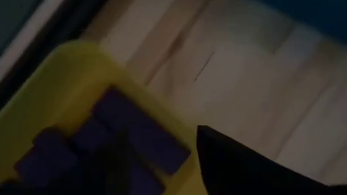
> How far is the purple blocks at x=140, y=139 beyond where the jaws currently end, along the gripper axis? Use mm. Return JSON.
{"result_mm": 42}
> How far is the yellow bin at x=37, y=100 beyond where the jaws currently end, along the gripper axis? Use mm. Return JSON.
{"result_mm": 63}
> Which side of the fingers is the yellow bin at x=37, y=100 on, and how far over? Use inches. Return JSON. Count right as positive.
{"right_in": -3.4}
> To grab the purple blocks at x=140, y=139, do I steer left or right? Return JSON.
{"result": "left"}
